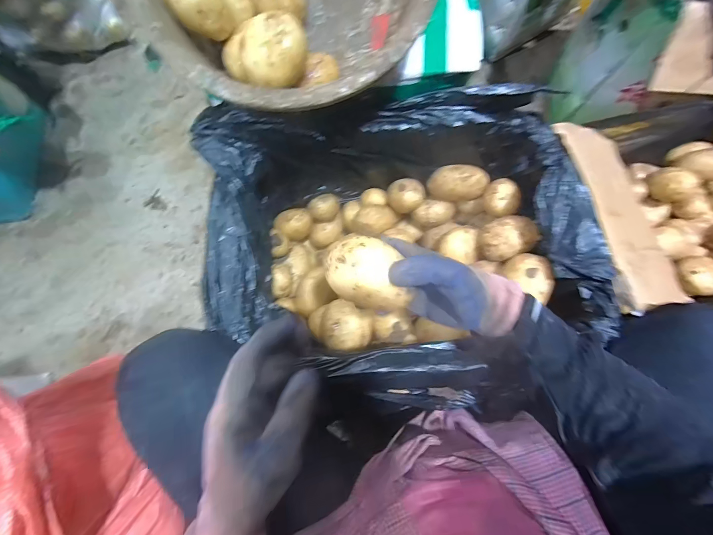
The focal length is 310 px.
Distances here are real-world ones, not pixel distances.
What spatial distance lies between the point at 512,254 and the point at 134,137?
3.339 feet

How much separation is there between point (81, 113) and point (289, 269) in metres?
0.863

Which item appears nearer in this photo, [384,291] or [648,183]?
[384,291]

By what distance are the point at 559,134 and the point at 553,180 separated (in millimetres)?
68

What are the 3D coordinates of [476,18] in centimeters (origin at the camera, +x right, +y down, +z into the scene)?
(19.7, -40.7, 50.2)

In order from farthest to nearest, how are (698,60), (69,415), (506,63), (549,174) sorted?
(506,63), (698,60), (549,174), (69,415)

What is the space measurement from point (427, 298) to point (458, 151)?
296 millimetres

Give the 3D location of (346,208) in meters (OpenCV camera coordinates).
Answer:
(-0.020, -0.118, 0.607)

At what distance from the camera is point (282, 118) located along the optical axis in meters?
0.433

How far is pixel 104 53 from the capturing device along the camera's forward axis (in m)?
0.960

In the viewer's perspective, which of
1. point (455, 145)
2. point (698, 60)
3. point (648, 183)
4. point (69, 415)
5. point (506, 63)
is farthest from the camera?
point (506, 63)

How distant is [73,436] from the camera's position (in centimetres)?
30.8

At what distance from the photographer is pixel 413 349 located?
369 millimetres

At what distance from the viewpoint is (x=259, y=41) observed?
1.131ft

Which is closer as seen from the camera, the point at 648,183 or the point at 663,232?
the point at 663,232

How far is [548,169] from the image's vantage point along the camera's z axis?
426 millimetres

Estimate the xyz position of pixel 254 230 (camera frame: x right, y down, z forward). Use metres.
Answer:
(-0.145, -0.053, 0.436)

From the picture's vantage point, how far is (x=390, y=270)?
284 millimetres

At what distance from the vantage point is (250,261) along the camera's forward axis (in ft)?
1.287

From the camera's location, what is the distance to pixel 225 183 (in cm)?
41.8

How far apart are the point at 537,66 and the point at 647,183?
21.61 inches

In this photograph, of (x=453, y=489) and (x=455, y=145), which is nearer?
(x=453, y=489)

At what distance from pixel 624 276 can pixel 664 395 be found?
0.176 meters
